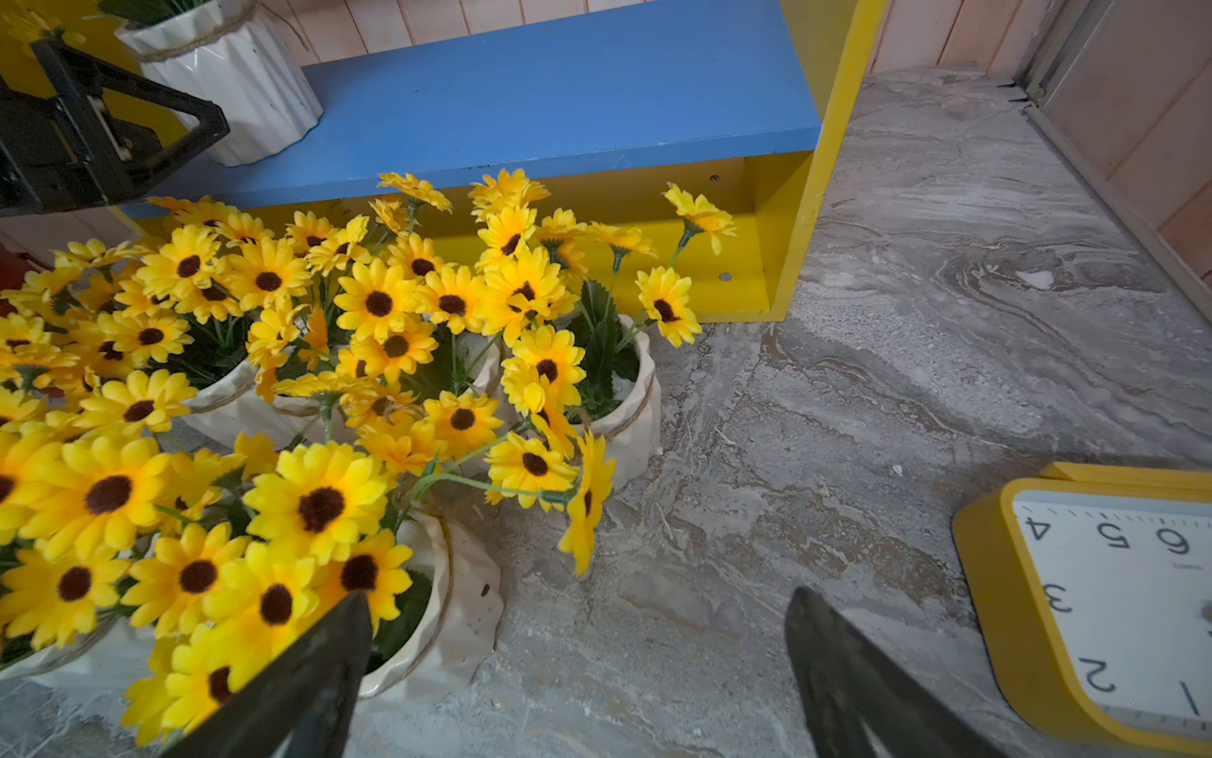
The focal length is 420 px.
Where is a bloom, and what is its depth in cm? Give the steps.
Location: (663, 288)
Opposite edges: (660, 267), (677, 346)
Size in the image = sqrt((677 - 660)^2 + (346 - 267)^2) = 81 px
Actual size ≈ 3.8 cm
Distance from the camera = focal length * actual size / size in the image = 420 * 3.8 / 81 = 19.7 cm
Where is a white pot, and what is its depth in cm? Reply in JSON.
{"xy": [452, 640], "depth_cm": 20.1}
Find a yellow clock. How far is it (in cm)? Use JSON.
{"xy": [1083, 546], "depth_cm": 19.6}
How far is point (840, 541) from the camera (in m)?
0.25
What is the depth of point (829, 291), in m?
0.34
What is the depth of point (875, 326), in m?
0.32
